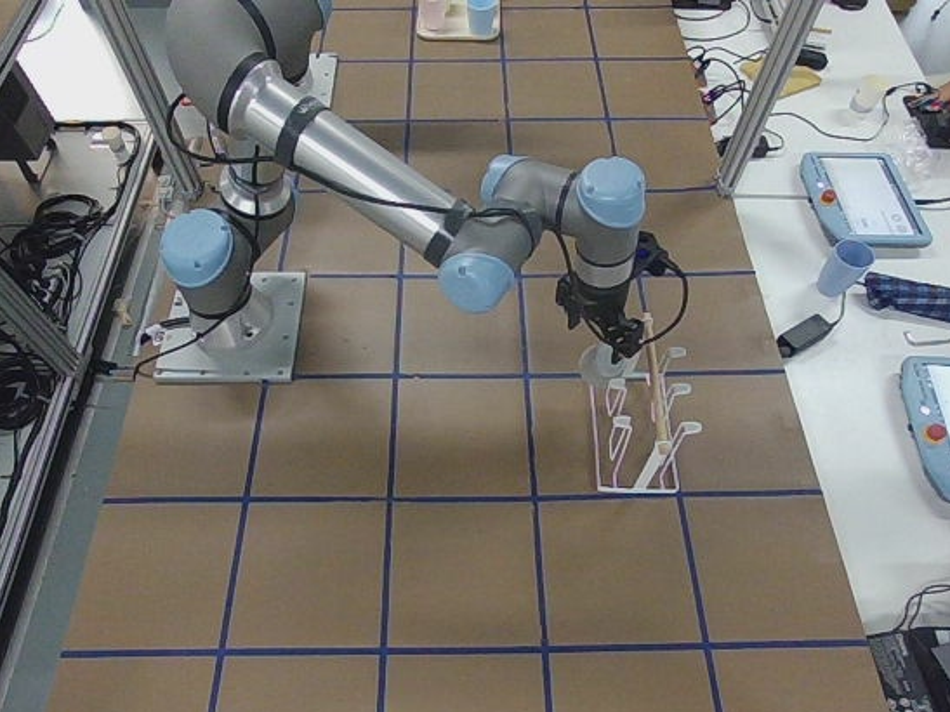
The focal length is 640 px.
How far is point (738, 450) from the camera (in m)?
1.093
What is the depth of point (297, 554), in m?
1.015
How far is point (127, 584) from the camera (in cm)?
99.5
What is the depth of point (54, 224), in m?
2.237
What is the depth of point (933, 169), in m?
1.537
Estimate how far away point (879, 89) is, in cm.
161.2
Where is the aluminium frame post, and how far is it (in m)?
(789, 40), 1.112 m
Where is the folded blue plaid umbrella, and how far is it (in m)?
(910, 296), 1.309 m
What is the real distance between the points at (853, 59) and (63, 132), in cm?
273.1
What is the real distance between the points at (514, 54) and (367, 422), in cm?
111.8
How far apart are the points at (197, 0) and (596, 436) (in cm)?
82.4
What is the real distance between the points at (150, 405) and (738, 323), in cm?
110.3
